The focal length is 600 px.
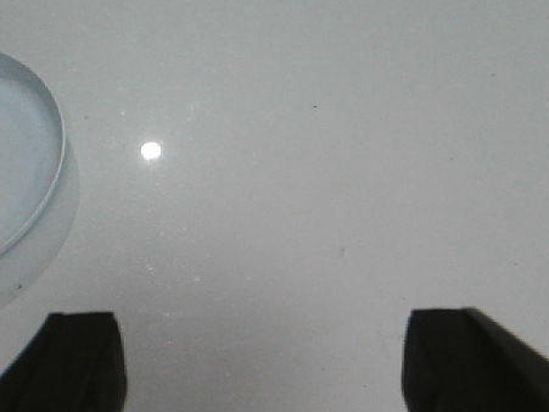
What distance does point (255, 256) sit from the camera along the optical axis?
0.38 meters

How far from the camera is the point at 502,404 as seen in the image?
0.287 feet

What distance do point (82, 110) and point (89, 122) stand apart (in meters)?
0.01

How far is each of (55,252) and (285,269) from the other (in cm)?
14.5

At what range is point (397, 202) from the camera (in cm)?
40.1

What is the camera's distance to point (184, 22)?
1.519ft

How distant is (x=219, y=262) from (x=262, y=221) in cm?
4.0

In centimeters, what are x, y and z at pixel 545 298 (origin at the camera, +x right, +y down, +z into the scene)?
(16.6, 5.6, 37.8)

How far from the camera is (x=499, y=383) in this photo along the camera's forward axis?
91 mm

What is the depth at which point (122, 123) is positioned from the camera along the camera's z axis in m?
0.42

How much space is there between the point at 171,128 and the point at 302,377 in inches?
7.48

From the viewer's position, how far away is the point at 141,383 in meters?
0.34

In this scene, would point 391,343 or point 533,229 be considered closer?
point 391,343

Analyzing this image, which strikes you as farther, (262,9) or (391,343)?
(262,9)

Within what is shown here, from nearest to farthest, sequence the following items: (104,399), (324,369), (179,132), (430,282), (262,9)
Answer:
(104,399) < (324,369) < (430,282) < (179,132) < (262,9)

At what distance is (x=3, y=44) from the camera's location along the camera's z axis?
0.44 metres

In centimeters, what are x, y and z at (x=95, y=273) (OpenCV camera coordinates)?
(-11.1, 4.2, 36.7)

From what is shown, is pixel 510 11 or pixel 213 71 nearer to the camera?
pixel 213 71

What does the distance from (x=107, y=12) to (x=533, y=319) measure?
0.37m

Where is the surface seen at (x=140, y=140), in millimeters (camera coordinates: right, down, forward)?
(-93, -45, 412)

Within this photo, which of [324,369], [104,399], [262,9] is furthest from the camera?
[262,9]

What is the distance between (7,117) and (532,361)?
1.322 ft

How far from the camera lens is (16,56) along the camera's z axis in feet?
1.44
